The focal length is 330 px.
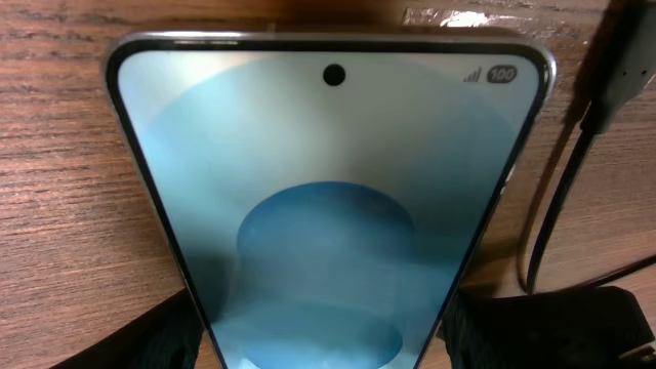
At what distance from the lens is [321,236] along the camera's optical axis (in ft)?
0.237

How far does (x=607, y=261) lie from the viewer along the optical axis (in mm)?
182

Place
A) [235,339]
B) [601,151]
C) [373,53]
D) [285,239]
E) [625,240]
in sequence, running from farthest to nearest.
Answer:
[625,240], [601,151], [235,339], [285,239], [373,53]

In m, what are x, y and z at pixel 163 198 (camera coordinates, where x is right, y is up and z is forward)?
(-0.032, -0.002, 0.063)

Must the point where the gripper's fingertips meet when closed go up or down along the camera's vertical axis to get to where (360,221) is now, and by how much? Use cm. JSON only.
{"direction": "up", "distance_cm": 2.6}

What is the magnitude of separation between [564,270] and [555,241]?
0.037m

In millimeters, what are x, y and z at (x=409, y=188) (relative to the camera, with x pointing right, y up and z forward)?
(16, 0, 67)

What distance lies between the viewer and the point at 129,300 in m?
0.090

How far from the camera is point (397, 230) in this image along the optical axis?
0.240 feet

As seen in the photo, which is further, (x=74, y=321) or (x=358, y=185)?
(x=74, y=321)

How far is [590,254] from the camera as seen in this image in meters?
0.169

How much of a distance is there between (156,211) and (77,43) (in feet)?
0.102

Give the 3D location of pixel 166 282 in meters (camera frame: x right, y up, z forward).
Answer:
(-0.044, -0.026, 0.090)

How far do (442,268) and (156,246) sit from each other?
0.071 m

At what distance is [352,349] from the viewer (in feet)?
0.332

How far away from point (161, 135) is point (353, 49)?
0.114 feet

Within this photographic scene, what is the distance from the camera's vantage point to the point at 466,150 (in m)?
0.063

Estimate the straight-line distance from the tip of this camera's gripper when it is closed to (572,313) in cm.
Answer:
9.2

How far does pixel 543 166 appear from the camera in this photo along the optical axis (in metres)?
0.110

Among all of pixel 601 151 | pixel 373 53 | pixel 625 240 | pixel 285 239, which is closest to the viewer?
pixel 373 53

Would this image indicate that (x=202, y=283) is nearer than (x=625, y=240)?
Yes

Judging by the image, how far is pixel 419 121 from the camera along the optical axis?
0.191 ft

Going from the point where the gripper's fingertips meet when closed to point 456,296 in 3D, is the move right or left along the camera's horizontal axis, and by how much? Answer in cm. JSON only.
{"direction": "right", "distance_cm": 3.6}

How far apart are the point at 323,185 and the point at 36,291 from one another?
0.075 metres

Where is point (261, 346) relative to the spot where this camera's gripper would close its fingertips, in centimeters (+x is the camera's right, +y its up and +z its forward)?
(-1.9, -1.3, 0.1)

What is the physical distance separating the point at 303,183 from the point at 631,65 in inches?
3.49

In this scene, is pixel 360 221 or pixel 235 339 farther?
pixel 235 339
